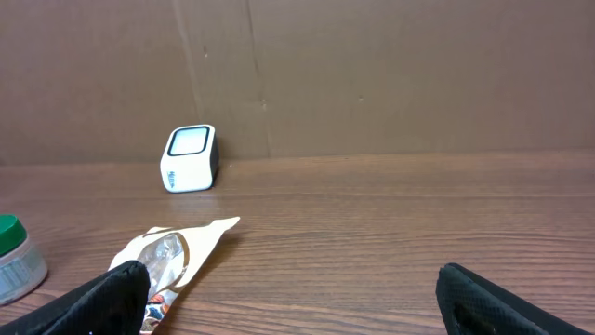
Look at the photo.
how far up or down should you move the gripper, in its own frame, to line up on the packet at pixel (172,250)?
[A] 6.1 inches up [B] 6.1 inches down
B
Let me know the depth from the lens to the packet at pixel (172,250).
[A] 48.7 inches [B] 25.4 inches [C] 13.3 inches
C
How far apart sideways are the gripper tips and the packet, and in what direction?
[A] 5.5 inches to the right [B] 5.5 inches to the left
B
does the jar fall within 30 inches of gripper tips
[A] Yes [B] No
A
